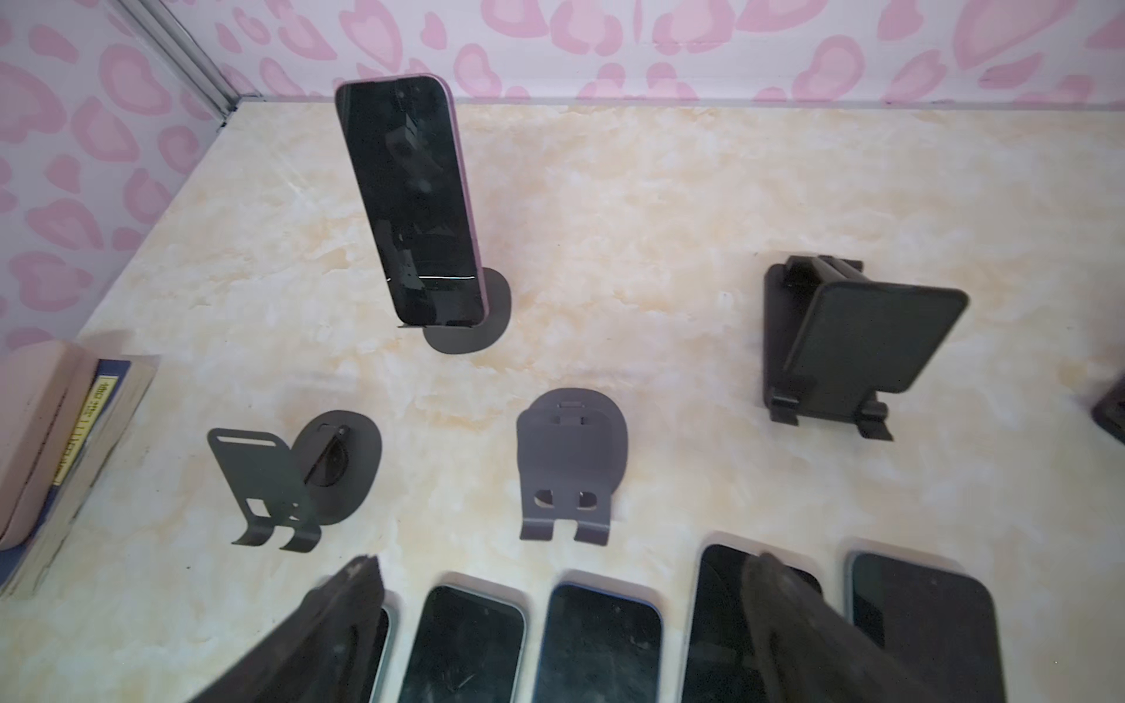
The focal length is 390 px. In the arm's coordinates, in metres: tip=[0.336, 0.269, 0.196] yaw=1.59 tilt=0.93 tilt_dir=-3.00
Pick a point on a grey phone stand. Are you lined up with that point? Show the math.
Grey phone stand: at (572, 435)
Going straight down, the gripper lands at: (602, 562)
Error right in the image ≈ -0.011 m
Error up in the image ≈ 0.065 m
Image right, in the arm's axes = (cos(yaw), sin(yaw)) = (cos(1.59), sin(1.59)) = (-0.019, 1.000)
Image up, in the arm's axes = (-sin(yaw), cos(yaw)) = (-1.000, -0.019)
Move = error right × image right + error up × image up = -0.011 × (-0.019, 1.000) + 0.065 × (-1.000, -0.019) = (-0.065, -0.012) m
New position = tip + move = (0.336, 0.269) + (-0.065, -0.012) = (0.271, 0.257) m
Distance to move = √((-0.065)² + (-0.012)²) = 0.066 m
Lined up (within 0.02 m)? 0.066 ≥ 0.02, so no
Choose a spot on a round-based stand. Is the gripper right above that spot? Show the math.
Round-based stand: at (454, 340)
Going straight down, the gripper lands at: (602, 562)
Error right in the image ≈ -0.118 m
Error up in the image ≈ 0.163 m
Image right, in the arm's axes = (cos(yaw), sin(yaw)) = (cos(1.59), sin(1.59)) = (-0.019, 1.000)
Image up, in the arm's axes = (-sin(yaw), cos(yaw)) = (-1.000, -0.019)
Move = error right × image right + error up × image up = -0.118 × (-0.019, 1.000) + 0.163 × (-1.000, -0.019) = (-0.161, -0.121) m
New position = tip + move = (0.336, 0.269) + (-0.161, -0.121) = (0.175, 0.148) m
Distance to move = √((-0.161)² + (-0.121)²) = 0.201 m
Lined up (within 0.02 m)? 0.201 ≥ 0.02, so no
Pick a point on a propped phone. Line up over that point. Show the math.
Propped phone: at (396, 113)
Going straight down, the gripper lands at: (602, 562)
Error right in the image ≈ -0.096 m
Error up in the image ≈ 0.221 m
Image right, in the arm's axes = (cos(yaw), sin(yaw)) = (cos(1.59), sin(1.59)) = (-0.019, 1.000)
Image up, in the arm's axes = (-sin(yaw), cos(yaw)) = (-1.000, -0.019)
Move = error right × image right + error up × image up = -0.096 × (-0.019, 1.000) + 0.221 × (-1.000, -0.019) = (-0.219, -0.100) m
New position = tip + move = (0.336, 0.269) + (-0.219, -0.100) = (0.117, 0.169) m
Distance to move = √((-0.219)² + (-0.100)²) = 0.241 m
Lined up already (within 0.02 m)? 0.241 ≥ 0.02, so no
